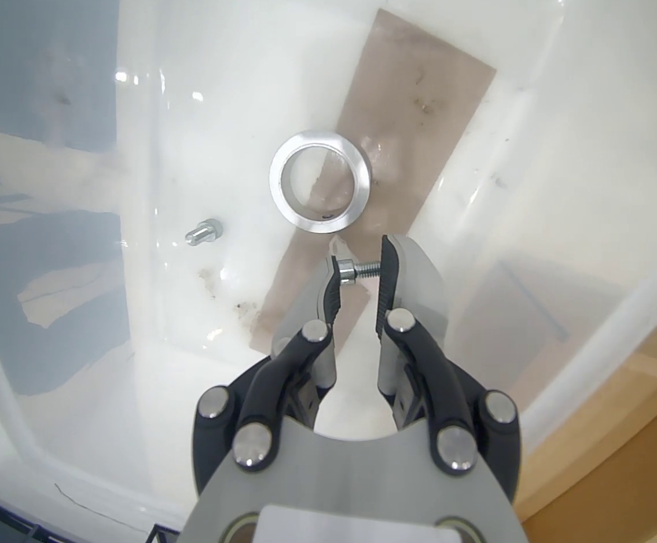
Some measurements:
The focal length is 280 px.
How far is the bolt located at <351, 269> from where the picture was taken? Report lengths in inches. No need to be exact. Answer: 5 in
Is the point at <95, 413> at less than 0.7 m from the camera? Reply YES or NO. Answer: YES
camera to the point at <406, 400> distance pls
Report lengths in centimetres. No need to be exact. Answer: 8 cm
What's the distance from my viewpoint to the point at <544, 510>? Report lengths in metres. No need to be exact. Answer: 0.27 m
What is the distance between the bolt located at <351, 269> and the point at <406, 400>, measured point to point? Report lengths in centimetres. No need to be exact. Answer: 6 cm
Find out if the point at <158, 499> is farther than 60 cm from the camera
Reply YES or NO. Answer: NO
